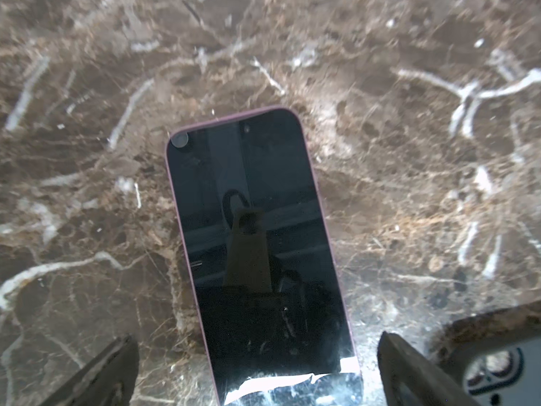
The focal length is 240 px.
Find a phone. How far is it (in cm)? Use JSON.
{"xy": [253, 230], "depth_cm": 12.2}
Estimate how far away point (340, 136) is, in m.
0.135
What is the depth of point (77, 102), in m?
0.129
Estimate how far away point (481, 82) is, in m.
0.142
